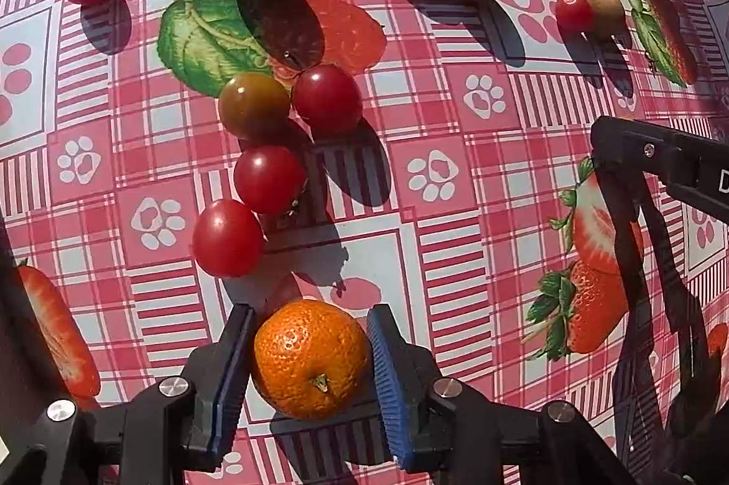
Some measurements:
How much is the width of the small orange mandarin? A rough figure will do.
0.03m.
